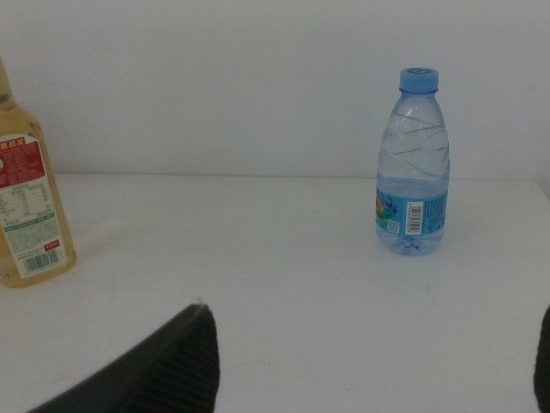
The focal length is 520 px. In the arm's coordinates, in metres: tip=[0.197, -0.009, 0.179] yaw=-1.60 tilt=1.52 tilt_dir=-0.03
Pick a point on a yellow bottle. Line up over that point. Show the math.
Yellow bottle: pixel (21, 194)
Spot straight below the gripper: below the picture
Gap right in the picture ~ -0.263 m
Gap up in the picture ~ 0.280 m
Picture right, in the arm's axes = (cos(yaw), sin(yaw)) = (cos(-1.60), sin(-1.60)) = (-0.029, -1.000)
Picture up, in the arm's axes = (-sin(yaw), cos(yaw)) = (1.000, -0.029)
Move = gap right * picture right + gap up * picture up = -0.263 * (-0.029, -1.000) + 0.280 * (1.000, -0.029) = (0.288, 0.255) m
Goal = tip + move = (0.197, -0.009) + (0.288, 0.255) = (0.485, 0.246) m
Length of the move = sqrt(0.288**2 + 0.255**2) = 0.385 m
Already lined up (within 0.02 m)? 0.385 >= 0.02, so no
